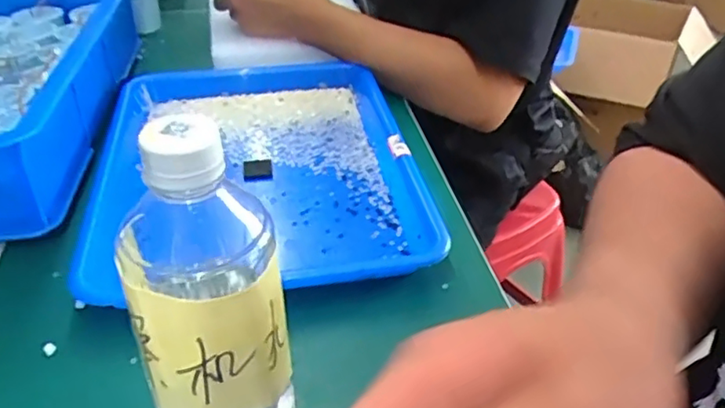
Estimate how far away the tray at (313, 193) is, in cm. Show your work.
Edges: (69, 279), (449, 233)
Physical span ≈ 32.9 cm
Apparent span = √((449 - 69)² + (279 - 233)²) = 383 px
Focal length ≈ 620 px
Depth = focal length × physical span / apparent span = 620 × 32.9 / 383 = 53.3 cm
